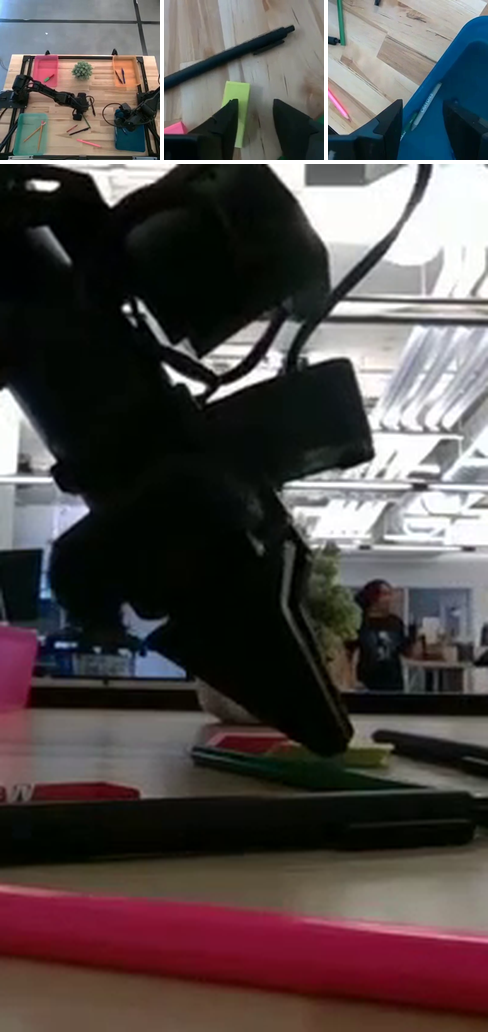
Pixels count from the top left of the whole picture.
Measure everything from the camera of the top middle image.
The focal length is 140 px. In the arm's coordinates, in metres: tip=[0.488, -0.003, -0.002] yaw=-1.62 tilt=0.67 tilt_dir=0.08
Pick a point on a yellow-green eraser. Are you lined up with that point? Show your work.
Yellow-green eraser: at (239, 91)
Going straight down, the gripper lands at: (258, 107)
Gap right in the image: about -0.014 m
Gap up in the image: about 0.011 m
Image right, in the arm's axes = (cos(yaw), sin(yaw)) = (cos(-1.62), sin(-1.62)) = (-0.049, -0.999)
Image up, in the arm's axes = (-sin(yaw), cos(yaw)) = (0.999, -0.049)
Move = gap right * image right + gap up * image up = -0.014 * (-0.049, -0.999) + 0.011 * (0.999, -0.049) = (0.012, 0.013) m
Goal = tip + move = (0.488, -0.003) + (0.012, 0.013) = (0.500, 0.010) m
Distance to move = sqrt(0.012^2 + 0.013^2) = 0.018 m
Lined up (within 0.02 m)? 0.018 < 0.02, so yes
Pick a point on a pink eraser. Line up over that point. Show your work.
Pink eraser: at (173, 129)
Going straight down, the gripper lands at: (258, 107)
Gap right in the image: about -0.066 m
Gap up in the image: about -0.017 m
Image right, in the arm's axes = (cos(yaw), sin(yaw)) = (cos(-1.62), sin(-1.62)) = (-0.049, -0.999)
Image up, in the arm's axes = (-sin(yaw), cos(yaw)) = (0.999, -0.049)
Move = gap right * image right + gap up * image up = -0.066 * (-0.049, -0.999) + (-0.017) * (0.999, -0.049) = (-0.014, 0.067) m
Goal = tip + move = (0.488, -0.003) + (-0.014, 0.067) = (0.474, 0.064) m
Distance to move = sqrt((-0.014)^2 + 0.067^2) = 0.068 m
Lined up before moving (within 0.02 m)? 0.068 >= 0.02, so no
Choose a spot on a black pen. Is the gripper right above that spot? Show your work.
Black pen: at (218, 58)
Going straight down, the gripper lands at: (258, 107)
Gap right in the image: about -0.032 m
Gap up in the image: about 0.041 m
Image right, in the arm's axes = (cos(yaw), sin(yaw)) = (cos(-1.62), sin(-1.62)) = (-0.049, -0.999)
Image up, in the arm's axes = (-sin(yaw), cos(yaw)) = (0.999, -0.049)
Move = gap right * image right + gap up * image up = -0.032 * (-0.049, -0.999) + 0.041 * (0.999, -0.049) = (0.043, 0.030) m
Goal = tip + move = (0.488, -0.003) + (0.043, 0.030) = (0.531, 0.027) m
Distance to move = sqrt(0.043^2 + 0.030^2) = 0.052 m
Lined up (within 0.02 m)? 0.052 >= 0.02, so no
